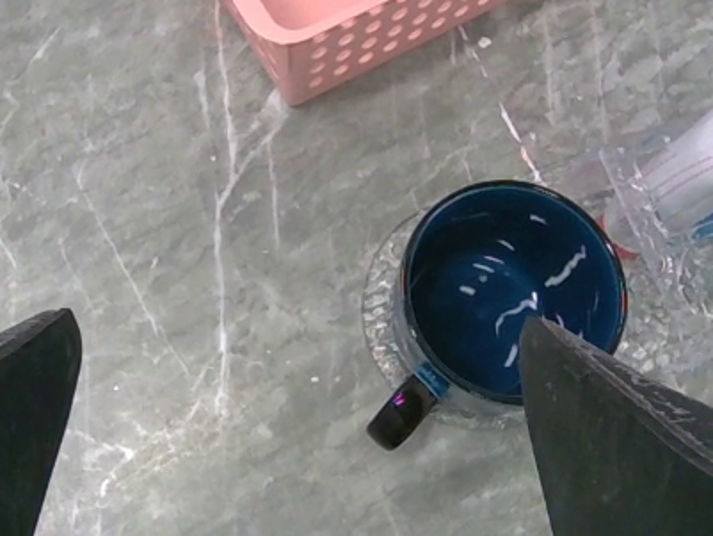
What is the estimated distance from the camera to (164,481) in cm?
35.8

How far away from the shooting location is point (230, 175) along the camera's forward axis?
0.40 meters

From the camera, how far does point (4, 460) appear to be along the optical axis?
11.5 centimetres

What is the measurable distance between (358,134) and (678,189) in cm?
16.9

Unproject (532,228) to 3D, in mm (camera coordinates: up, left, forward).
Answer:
(17, -76, 337)

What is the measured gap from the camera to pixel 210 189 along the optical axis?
396mm

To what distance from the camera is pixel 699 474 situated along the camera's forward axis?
0.262 feet

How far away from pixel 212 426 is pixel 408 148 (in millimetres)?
174

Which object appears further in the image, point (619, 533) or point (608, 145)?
point (608, 145)

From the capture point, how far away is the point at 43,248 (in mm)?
381

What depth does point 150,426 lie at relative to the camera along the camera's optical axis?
36.4 cm

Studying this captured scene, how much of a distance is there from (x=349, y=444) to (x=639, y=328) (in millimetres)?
157

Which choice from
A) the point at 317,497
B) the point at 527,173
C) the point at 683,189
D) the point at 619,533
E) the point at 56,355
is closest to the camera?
the point at 619,533

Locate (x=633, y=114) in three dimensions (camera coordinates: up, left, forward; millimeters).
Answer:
(84, -152, 424)

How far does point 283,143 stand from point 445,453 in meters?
0.18

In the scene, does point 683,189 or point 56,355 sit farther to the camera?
point 683,189

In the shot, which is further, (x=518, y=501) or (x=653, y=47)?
(x=653, y=47)

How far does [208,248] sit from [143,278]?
0.04 meters

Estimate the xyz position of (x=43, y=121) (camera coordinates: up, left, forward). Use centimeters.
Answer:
(7.7, 16.6, 39.8)

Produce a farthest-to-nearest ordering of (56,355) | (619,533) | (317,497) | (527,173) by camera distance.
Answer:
(527,173), (317,497), (56,355), (619,533)

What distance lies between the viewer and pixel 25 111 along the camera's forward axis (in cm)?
39.9

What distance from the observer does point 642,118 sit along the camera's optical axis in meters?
0.42
